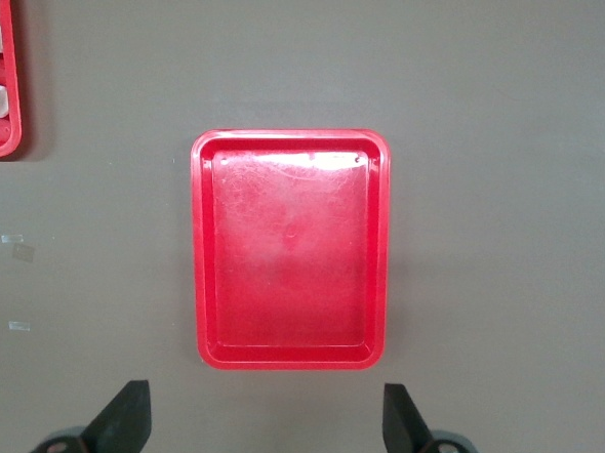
<question>What's the sideways correction so the jaws line up with the tray at (290, 204)?</question>
<answer>right by 0.6 cm</answer>
<question>How far above or below the gripper's pointing line does the tray at (290, 204) sit in the in-hand camera?</question>
<answer>up by 7.4 cm</answer>
